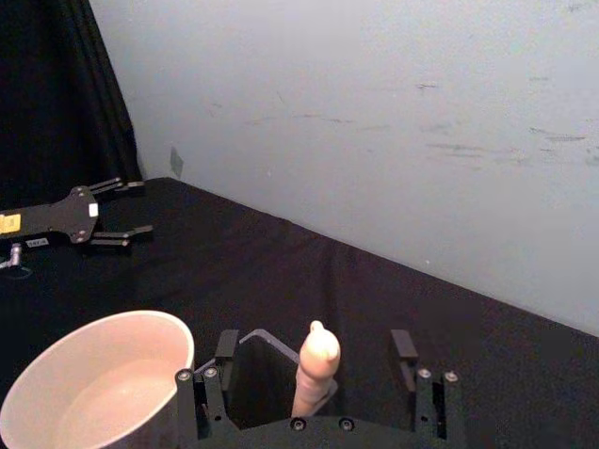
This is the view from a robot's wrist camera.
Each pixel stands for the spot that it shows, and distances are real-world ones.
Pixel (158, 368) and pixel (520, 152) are 38.1 cm apart.
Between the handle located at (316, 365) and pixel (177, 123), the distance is 72.1 cm.
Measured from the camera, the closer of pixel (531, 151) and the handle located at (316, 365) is the handle located at (316, 365).
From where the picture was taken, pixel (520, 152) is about 33.6 cm away.
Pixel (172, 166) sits 86.6 cm from the camera.
